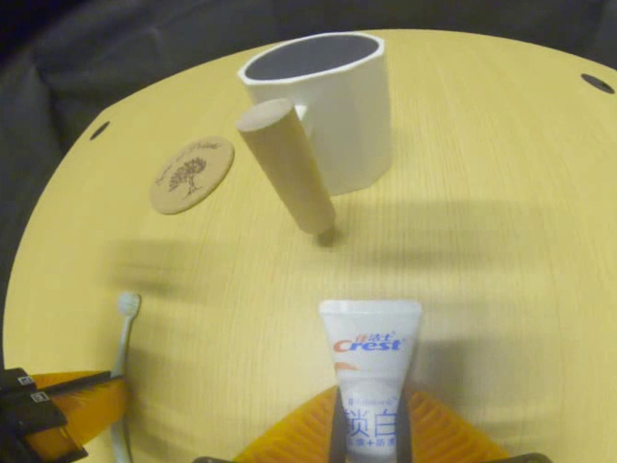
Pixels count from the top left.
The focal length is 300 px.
Q: the depth at the toothbrush? Reply in plain English.
A: The estimated depth of the toothbrush from the camera is 18.0 centimeters.
Q: Any wooden handle in view? Answer yes or no.
A: yes
Q: I'd like to know the distance between the point at (399, 113) and the point at (279, 407). Reply in plain English.
A: The distance from the point at (399, 113) to the point at (279, 407) is 24.3 centimeters.
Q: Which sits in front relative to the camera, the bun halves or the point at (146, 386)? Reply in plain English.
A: This photo doesn't show any bun halves.
Q: Find the round cork coaster and give the pixel.
A: (192, 175)
Q: I want to know how far the point at (173, 172) is from the camera. Reply in plain English.
A: The z-distance from the camera to the point at (173, 172) is 24.4 centimeters.
